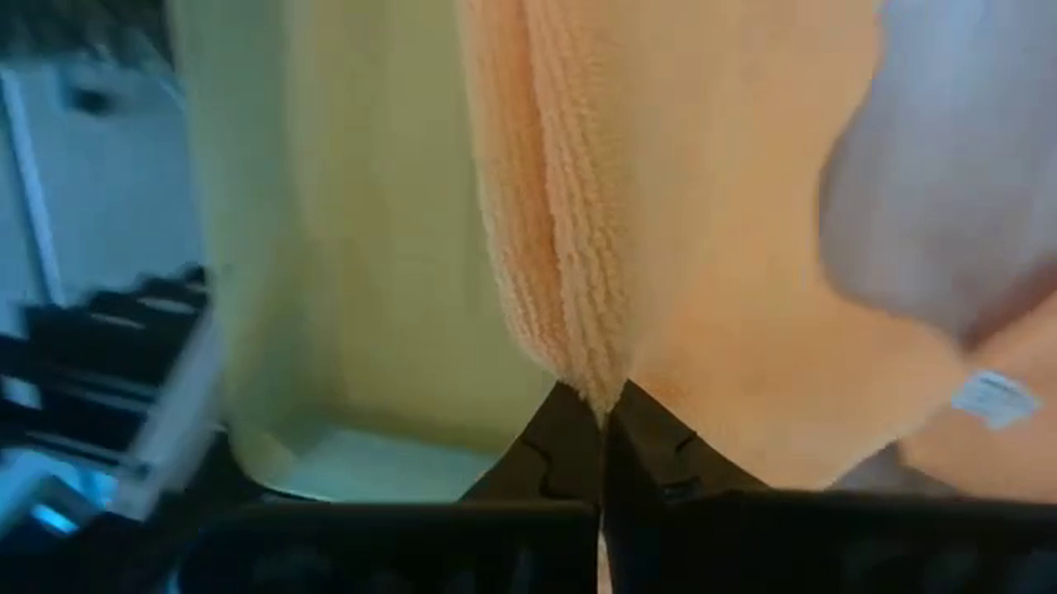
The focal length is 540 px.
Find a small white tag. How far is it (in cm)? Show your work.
Pixel: (991, 396)
Endpoints: (984, 422), (1008, 378)
Size in the image = sqrt((1008 - 984)^2 + (422 - 378)^2) = 50 px
Physical size: about 2.0 cm
Depth = focal length * physical size / size in the image = 540 * 2.0 / 50 = 21.6 cm
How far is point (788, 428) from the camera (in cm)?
21.5
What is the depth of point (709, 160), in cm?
20.6
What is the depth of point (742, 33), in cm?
19.9
